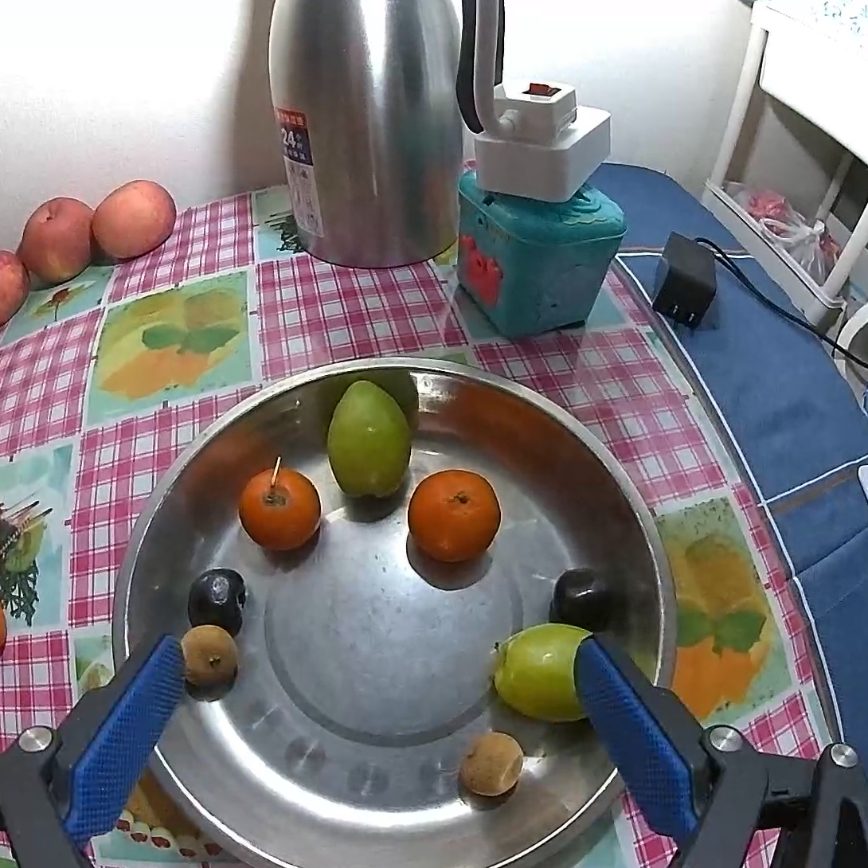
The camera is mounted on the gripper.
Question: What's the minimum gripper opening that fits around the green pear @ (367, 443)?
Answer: approximately 3.7 centimeters

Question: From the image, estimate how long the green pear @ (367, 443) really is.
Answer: approximately 5.3 centimeters

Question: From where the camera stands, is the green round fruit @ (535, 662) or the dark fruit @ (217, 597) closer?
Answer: the green round fruit

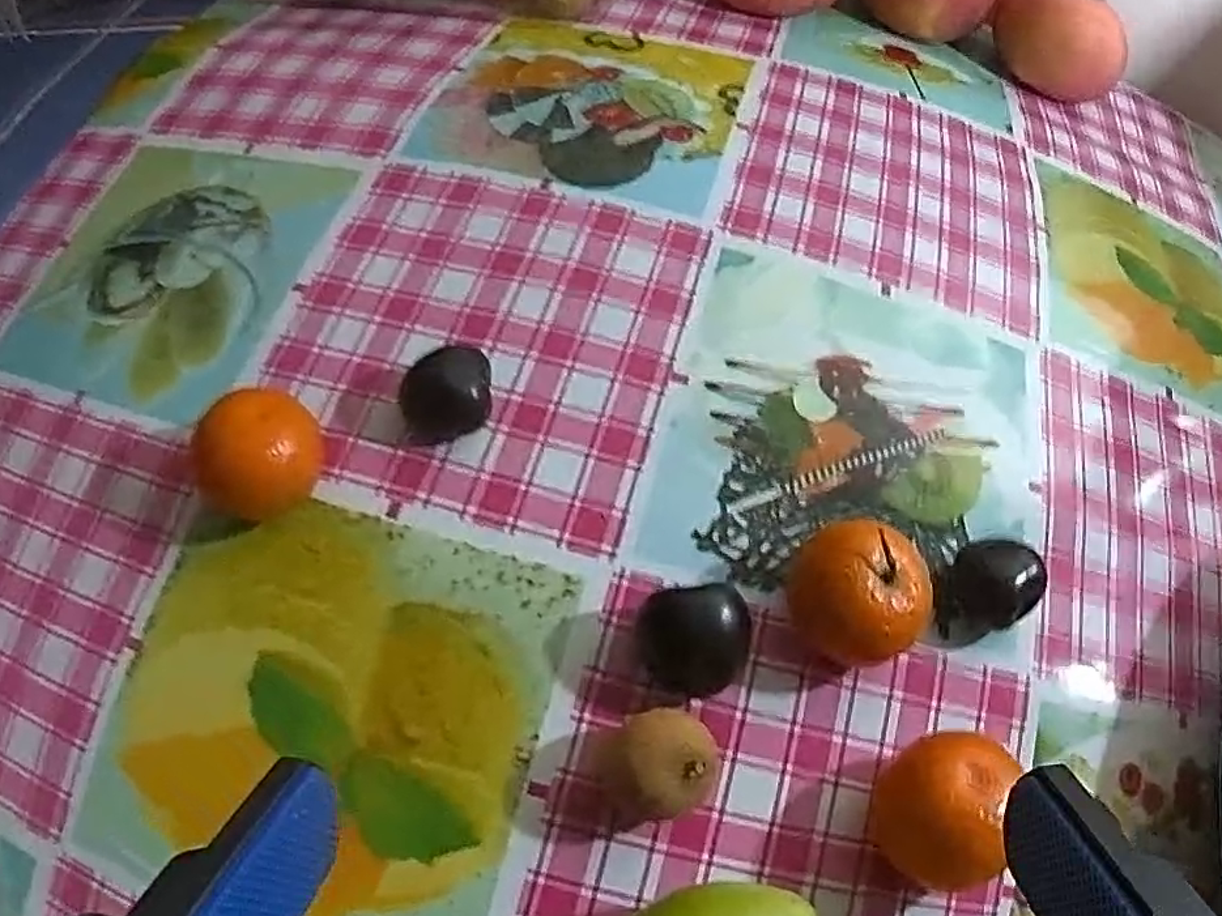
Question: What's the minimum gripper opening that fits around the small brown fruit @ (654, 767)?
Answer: approximately 2.7 centimeters

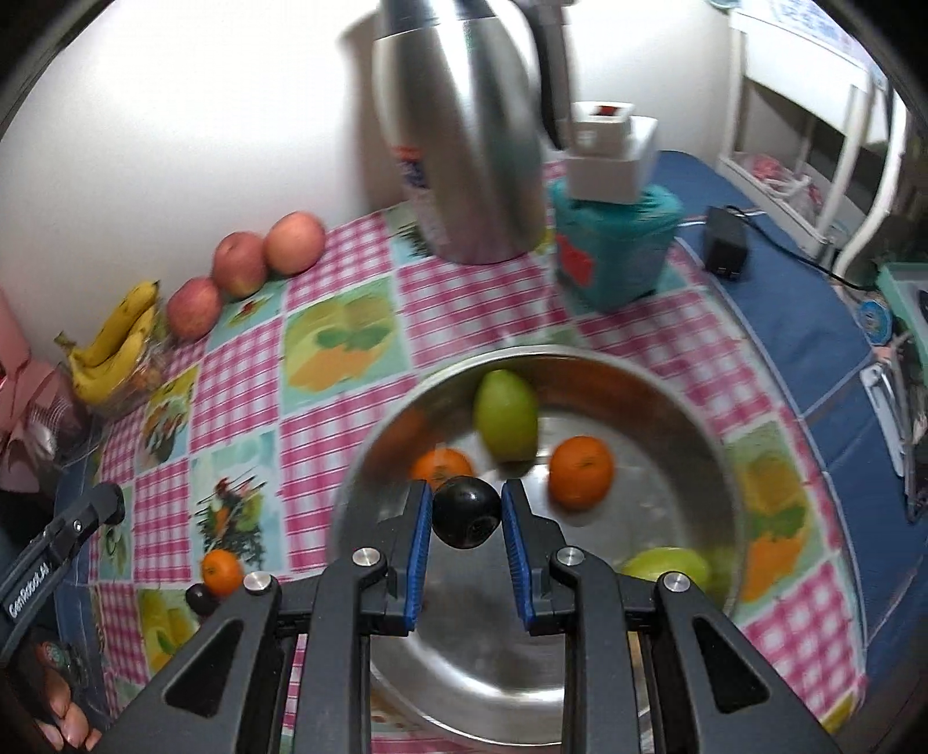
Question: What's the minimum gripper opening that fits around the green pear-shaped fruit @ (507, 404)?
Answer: approximately 3.6 centimeters

